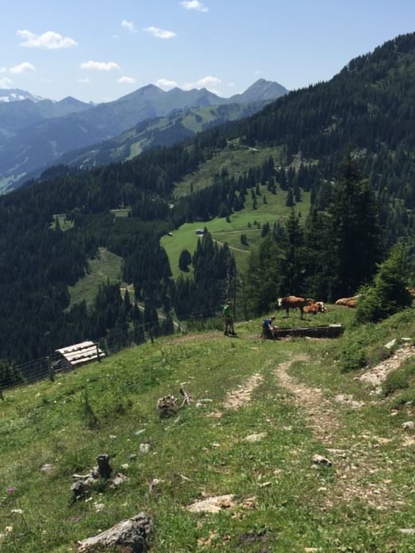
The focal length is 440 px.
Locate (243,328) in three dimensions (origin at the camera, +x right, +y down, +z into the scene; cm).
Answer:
(360, 511, 4344)

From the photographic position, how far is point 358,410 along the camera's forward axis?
1813 centimetres

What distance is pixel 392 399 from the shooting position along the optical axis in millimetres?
17827

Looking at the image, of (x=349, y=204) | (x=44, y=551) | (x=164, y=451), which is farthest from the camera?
(x=349, y=204)

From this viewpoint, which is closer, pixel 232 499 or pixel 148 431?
pixel 232 499

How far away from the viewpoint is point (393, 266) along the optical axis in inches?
1238

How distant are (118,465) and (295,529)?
738cm

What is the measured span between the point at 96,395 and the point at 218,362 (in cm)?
811

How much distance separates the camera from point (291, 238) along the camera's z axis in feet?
217

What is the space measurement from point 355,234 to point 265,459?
4719 centimetres

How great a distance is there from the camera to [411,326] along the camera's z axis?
79.6 ft

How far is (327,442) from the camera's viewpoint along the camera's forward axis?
50.4ft

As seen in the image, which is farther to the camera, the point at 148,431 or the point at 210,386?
the point at 210,386

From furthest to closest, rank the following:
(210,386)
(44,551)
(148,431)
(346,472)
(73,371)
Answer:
1. (73,371)
2. (210,386)
3. (148,431)
4. (346,472)
5. (44,551)

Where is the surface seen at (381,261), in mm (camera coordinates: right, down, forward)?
(22224, -1913, 56165)

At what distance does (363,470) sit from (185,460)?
560cm

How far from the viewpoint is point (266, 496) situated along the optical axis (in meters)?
11.6

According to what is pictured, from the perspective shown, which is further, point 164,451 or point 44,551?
point 164,451

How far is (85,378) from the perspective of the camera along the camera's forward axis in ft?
110

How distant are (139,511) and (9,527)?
380 cm

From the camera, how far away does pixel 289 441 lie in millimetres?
15499

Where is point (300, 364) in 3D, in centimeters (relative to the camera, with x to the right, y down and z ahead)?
(579, 547, 2735)

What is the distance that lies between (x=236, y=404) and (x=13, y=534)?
37.2 feet
